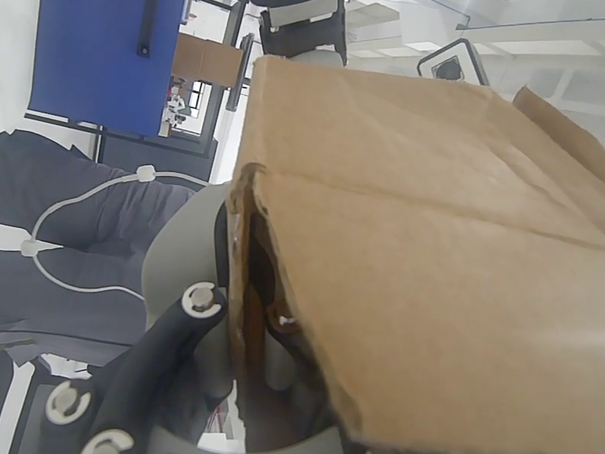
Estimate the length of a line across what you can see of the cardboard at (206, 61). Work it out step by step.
Real size ≈ 8.0 cm
Edge pixels: (203, 81), (211, 41)
Size in pixels = sqrt((211 - 203)^2 + (81 - 41)^2) = 41 px
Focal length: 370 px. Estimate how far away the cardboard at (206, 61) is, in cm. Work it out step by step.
Depth = focal length * real size / size in pixels = 370 * 8.0 / 41 = 72.2 cm
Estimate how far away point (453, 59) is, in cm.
23.0
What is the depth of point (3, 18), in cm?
38.7
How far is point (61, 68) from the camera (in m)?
0.565
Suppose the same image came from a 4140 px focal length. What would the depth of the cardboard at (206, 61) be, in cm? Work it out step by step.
Depth = focal length * real size / size in pixels = 4140 * 8.0 / 41 = 807.8 cm
